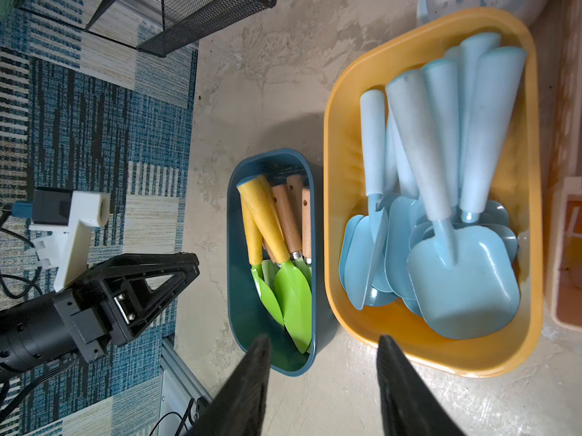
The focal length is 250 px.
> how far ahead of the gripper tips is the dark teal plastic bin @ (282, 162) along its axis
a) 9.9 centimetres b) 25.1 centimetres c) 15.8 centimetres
b
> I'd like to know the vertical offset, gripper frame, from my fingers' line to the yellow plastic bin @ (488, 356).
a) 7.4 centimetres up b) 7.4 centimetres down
b
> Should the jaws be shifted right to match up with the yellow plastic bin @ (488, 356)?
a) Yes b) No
a
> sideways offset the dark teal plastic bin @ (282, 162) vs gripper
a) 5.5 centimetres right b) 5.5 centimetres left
b
